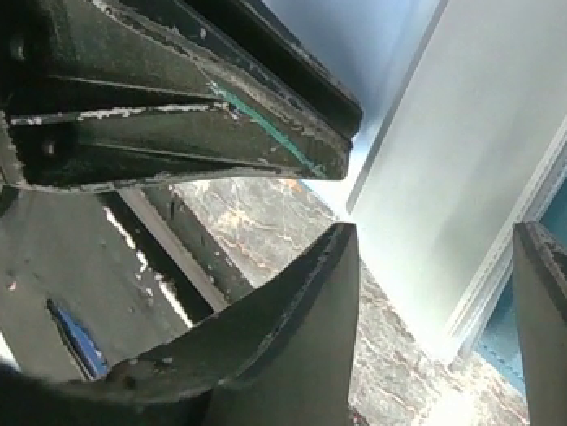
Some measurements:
nearer to lens (pixel [559, 288] / pixel [463, 122])	pixel [559, 288]
camera depth of pixel [538, 410]	0.109 m
camera distance pixel [421, 400] minus pixel [491, 275]	0.048 m
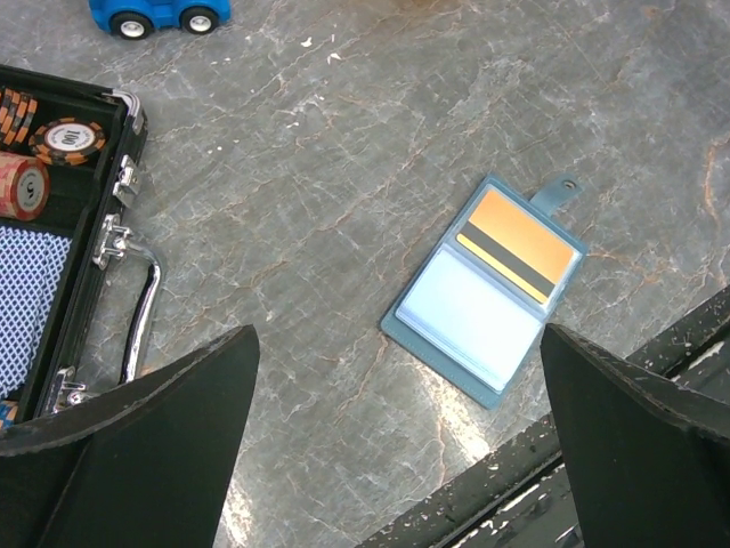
nearer to lens (pixel [132, 265] / pixel [666, 226])	pixel [132, 265]
camera depth of pixel [651, 361]	0.387 m
camera distance pixel [391, 233] minus pixel [682, 435]	0.305 m
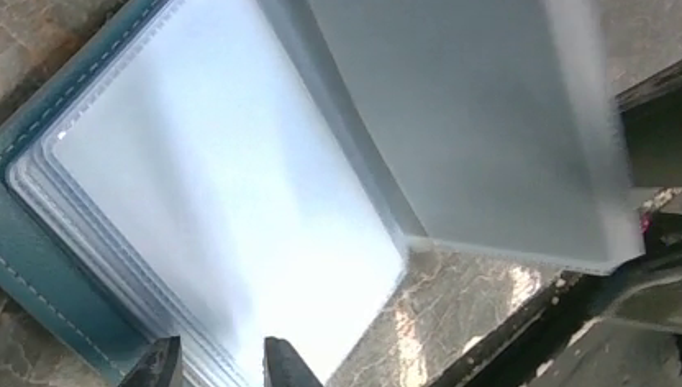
nearer to lens (pixel [64, 355] / pixel [328, 297])	pixel [64, 355]
camera depth of pixel [289, 109]	0.156 m
camera distance pixel [346, 254] minus pixel [189, 304]	0.032 m
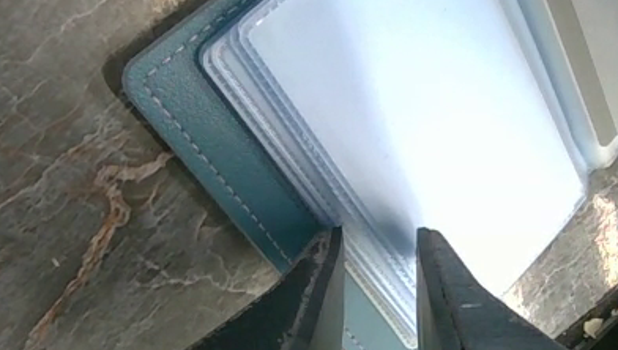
nearer to lens (pixel [480, 147] / pixel [7, 131])	pixel [7, 131]
camera depth of pixel [89, 267]	0.132 m
